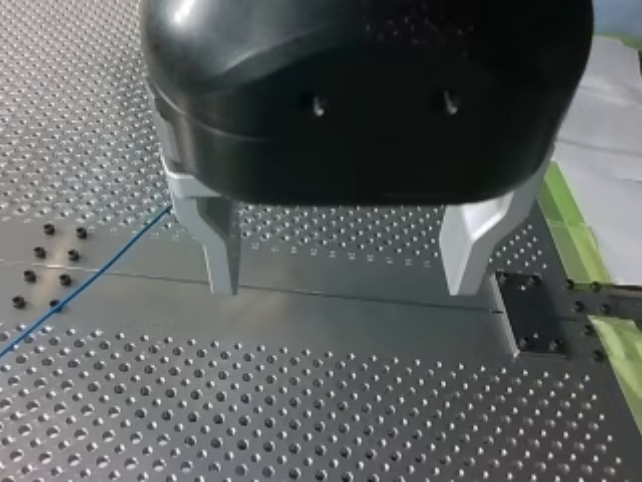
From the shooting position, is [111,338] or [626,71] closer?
[111,338]

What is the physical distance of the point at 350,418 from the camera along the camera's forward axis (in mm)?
492

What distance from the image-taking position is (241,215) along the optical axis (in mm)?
635

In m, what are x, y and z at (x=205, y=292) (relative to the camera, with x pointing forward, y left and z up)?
(0.557, 0.106, -0.047)

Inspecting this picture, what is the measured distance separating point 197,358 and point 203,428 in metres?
0.063

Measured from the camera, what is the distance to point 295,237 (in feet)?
2.065

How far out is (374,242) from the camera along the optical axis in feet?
2.118

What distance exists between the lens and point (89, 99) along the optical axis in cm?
73.3

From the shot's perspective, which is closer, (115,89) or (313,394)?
(313,394)

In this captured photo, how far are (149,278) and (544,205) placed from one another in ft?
1.548

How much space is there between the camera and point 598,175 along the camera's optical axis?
816 mm

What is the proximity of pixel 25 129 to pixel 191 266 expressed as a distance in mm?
272

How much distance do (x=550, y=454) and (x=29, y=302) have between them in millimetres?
455

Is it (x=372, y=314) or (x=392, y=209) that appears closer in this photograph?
(x=372, y=314)

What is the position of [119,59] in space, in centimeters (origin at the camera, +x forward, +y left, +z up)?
(80.7, 26.7, 24.0)

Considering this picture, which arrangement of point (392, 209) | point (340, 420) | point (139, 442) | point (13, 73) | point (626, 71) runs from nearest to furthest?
point (139, 442) < point (340, 420) < point (392, 209) < point (13, 73) < point (626, 71)

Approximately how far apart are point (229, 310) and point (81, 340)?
0.420 ft

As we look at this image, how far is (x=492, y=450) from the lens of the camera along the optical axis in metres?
0.495

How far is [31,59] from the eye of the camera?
2.531 ft

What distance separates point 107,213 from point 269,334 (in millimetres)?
212

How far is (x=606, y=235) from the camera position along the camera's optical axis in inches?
28.55

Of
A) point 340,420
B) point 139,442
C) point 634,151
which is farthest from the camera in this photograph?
point 634,151

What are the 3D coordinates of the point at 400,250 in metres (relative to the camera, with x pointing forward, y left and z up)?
(0.644, -0.083, -0.010)
